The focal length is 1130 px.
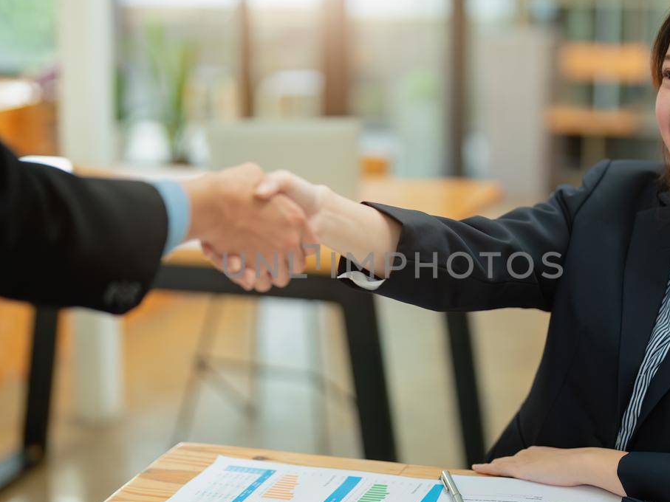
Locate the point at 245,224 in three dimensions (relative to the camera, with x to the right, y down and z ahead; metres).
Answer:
(-0.14, -0.04, 1.74)

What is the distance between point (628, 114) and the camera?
8181 millimetres

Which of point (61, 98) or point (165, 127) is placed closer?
point (61, 98)

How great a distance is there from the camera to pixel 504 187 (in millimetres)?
7750

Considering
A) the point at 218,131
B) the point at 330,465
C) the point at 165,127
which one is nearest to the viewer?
the point at 330,465

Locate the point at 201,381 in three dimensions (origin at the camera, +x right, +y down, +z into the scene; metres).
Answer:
(-0.51, 0.50, 4.33)

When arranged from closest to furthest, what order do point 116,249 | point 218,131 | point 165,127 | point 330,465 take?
1. point 116,249
2. point 330,465
3. point 218,131
4. point 165,127

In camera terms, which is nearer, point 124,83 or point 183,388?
point 183,388

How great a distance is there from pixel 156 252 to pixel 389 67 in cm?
592

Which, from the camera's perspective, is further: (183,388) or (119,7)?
(119,7)

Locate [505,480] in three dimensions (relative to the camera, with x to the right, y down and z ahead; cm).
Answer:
(23, 31, 150)

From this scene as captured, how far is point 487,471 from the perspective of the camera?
1523mm

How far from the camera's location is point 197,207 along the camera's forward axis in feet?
5.36

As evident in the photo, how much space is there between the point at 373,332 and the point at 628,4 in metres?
6.22

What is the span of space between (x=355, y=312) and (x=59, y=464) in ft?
4.26

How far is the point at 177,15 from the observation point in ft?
22.1

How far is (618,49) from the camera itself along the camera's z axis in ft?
27.1

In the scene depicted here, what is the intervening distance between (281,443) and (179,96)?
2353 mm

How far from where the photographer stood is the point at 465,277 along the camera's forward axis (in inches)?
66.2

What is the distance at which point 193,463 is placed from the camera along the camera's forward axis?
1.58 meters

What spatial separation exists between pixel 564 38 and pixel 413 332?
13.3 ft

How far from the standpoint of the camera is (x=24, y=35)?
600 centimetres

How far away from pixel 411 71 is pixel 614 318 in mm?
5677
